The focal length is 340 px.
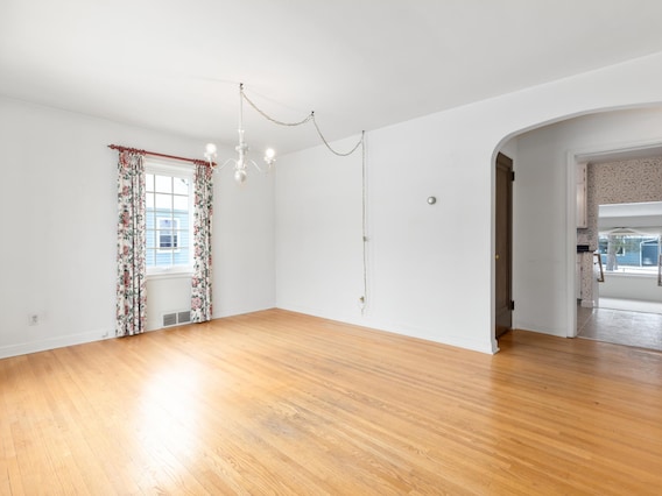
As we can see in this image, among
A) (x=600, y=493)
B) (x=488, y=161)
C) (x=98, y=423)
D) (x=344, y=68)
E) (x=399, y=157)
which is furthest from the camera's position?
(x=399, y=157)

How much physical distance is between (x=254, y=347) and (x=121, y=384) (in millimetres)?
1419

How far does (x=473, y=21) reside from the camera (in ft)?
8.00

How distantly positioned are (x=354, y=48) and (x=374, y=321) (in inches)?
137

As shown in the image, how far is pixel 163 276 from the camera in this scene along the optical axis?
504cm

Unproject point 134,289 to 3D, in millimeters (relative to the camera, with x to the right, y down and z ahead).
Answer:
(-2652, 557, 4605)

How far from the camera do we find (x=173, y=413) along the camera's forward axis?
2575 mm

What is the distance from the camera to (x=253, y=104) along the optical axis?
3894mm

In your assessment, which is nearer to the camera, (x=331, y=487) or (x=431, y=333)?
(x=331, y=487)

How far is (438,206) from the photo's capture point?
4.22m

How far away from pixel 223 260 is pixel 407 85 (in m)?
3.87

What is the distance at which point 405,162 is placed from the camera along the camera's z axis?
4536 mm

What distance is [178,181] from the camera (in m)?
5.34

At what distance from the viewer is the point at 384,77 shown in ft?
10.8

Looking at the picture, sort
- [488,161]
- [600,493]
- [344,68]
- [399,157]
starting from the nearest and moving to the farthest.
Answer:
1. [600,493]
2. [344,68]
3. [488,161]
4. [399,157]

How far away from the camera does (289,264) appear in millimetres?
6205

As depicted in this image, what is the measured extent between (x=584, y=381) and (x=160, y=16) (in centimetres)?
450

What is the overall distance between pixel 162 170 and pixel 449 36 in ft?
14.0

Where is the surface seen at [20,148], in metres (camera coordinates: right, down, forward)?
(-3.49, -1.12, 3.84)

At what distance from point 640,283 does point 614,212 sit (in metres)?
1.91

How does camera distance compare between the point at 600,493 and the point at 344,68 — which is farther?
the point at 344,68

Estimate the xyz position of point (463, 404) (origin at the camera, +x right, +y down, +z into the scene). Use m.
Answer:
(1.04, 1.23, 2.65)

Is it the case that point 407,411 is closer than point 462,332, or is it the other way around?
point 407,411
